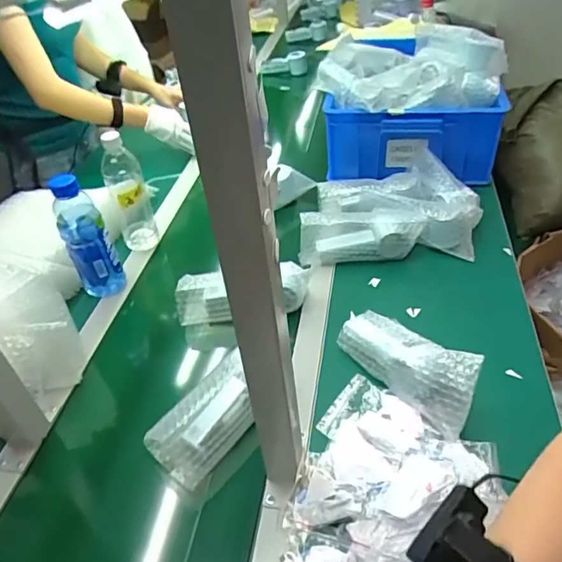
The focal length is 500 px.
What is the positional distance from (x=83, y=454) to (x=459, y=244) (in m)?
0.685

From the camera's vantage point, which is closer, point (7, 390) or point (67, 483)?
point (7, 390)

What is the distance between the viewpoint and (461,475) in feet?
1.651

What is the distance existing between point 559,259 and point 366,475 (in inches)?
46.68

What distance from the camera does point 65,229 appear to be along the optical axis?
2.652 feet

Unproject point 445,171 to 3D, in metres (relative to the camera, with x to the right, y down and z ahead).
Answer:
(0.299, -0.200, 0.916)

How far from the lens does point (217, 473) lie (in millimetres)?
603

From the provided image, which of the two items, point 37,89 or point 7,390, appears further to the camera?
point 37,89

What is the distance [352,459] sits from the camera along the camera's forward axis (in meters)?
0.571

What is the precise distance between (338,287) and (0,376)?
491 millimetres

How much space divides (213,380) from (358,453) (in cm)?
19.3

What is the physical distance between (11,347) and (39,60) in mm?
676

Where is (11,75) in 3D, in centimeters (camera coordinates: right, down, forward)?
(-55.4, -42.2, 103.2)

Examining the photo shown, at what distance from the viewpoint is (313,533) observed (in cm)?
52.4

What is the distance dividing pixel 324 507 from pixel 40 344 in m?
0.410

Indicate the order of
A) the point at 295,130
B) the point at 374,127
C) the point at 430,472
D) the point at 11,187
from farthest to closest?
the point at 295,130, the point at 11,187, the point at 374,127, the point at 430,472

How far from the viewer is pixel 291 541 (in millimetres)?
524

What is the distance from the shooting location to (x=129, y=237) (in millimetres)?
940

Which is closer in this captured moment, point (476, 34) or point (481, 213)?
point (481, 213)

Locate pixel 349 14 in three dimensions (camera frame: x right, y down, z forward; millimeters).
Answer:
(252, -980, 1846)

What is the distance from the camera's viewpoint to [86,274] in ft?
2.704

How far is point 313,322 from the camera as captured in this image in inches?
30.91

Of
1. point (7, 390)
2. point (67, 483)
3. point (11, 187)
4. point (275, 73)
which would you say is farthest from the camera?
point (275, 73)
